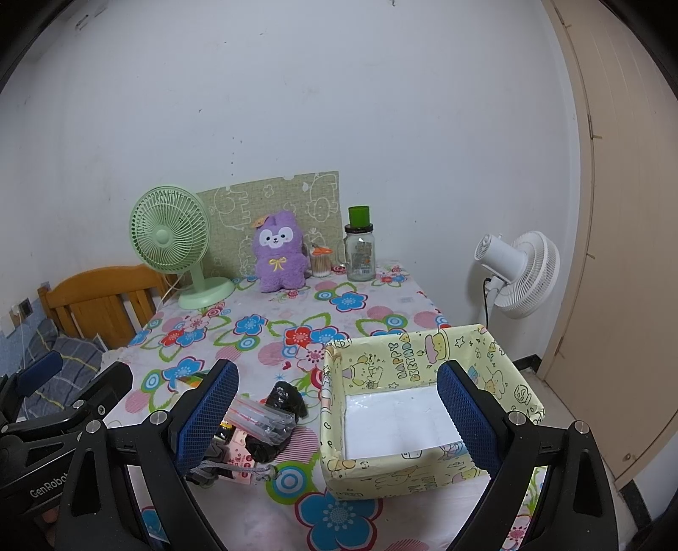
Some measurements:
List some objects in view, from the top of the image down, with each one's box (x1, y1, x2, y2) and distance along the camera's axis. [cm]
green desk fan: [130, 186, 235, 310]; 48.2 cm
purple plush toy: [252, 211, 309, 292]; 64.4 cm
glass jar: [344, 224, 376, 281]; 63.2 cm
white fan: [475, 231, 560, 324]; 61.9 cm
cotton swab container: [310, 247, 333, 278]; 69.5 cm
yellow storage box: [320, 325, 544, 500]; 29.7 cm
clear plastic bag: [224, 396, 296, 445]; 23.4 cm

